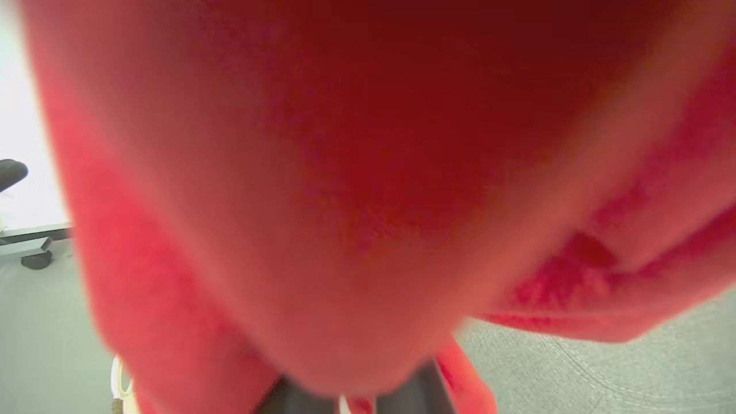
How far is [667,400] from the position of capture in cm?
17.0

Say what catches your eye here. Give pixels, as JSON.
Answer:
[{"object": "cloth", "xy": [345, 173]}]

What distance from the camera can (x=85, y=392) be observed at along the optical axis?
0.49 metres
